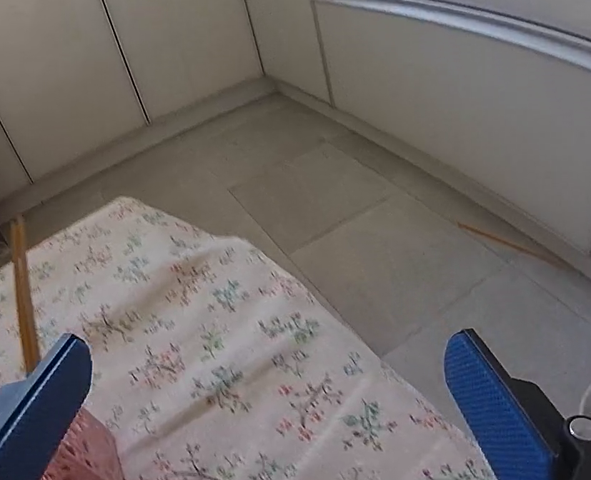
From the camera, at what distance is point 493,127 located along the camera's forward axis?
64.7cm

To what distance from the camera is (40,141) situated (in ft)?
3.560

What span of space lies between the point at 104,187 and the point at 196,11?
0.583 m

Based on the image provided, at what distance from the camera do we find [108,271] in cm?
49.1

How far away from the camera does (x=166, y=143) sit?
1.313 meters

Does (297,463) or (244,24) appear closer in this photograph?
(297,463)

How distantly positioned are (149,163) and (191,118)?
0.201 meters

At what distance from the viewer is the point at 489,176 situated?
2.349 feet

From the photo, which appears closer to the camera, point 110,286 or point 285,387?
point 285,387

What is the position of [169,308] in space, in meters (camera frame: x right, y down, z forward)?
(-0.129, 0.072, 0.441)

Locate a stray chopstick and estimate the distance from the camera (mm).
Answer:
[506, 241], 758 mm

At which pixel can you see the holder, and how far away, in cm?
(88, 473), 25.7 cm

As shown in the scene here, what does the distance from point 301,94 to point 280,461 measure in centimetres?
113.8

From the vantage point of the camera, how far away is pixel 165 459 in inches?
12.36

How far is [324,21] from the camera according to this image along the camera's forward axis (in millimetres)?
904

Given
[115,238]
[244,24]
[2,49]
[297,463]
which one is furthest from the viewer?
[244,24]

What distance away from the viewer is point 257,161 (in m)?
1.129

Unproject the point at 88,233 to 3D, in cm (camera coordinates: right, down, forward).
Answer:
(-27.9, -0.6, 55.2)

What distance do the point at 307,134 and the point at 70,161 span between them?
70.3cm
